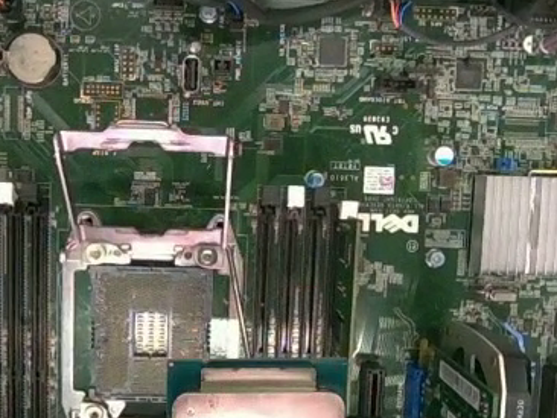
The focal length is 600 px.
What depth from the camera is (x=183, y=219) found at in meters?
0.254

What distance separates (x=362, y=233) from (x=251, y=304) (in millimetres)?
57

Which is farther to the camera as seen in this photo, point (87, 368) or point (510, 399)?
point (87, 368)

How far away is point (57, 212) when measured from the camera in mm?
248

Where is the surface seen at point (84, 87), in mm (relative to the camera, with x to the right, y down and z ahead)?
(-81, -51, 245)

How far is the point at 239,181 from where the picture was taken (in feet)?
0.838

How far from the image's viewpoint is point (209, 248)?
249mm

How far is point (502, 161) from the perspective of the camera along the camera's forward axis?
0.855 ft

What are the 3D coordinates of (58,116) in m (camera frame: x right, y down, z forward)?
(-0.092, -0.039, 0.244)

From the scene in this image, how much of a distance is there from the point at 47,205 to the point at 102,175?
26mm

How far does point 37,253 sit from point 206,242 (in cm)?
7.2

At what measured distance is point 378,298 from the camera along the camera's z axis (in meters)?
0.267

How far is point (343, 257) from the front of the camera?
0.800 ft

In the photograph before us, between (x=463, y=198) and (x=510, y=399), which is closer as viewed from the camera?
(x=510, y=399)

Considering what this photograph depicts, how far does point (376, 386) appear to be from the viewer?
26.0 cm

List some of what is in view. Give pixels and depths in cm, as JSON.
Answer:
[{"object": "socket", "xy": [142, 330], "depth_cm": 25.2}]

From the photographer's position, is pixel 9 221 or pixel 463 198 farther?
pixel 463 198

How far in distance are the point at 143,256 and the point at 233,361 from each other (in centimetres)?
10.7
